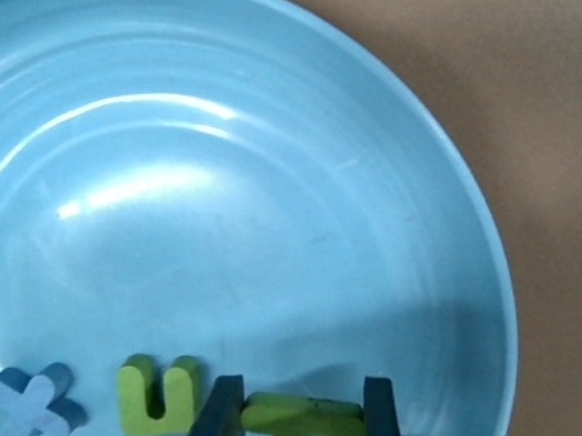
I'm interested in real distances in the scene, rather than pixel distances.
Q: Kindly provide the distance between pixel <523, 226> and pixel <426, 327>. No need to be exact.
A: 4 centimetres
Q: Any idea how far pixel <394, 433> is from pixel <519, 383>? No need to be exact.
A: 6 centimetres
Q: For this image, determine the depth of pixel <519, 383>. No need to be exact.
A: 17 centimetres
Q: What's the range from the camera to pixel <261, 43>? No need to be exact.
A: 15 centimetres
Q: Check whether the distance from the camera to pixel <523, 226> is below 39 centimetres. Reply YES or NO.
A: YES
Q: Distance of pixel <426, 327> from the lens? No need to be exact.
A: 16 centimetres
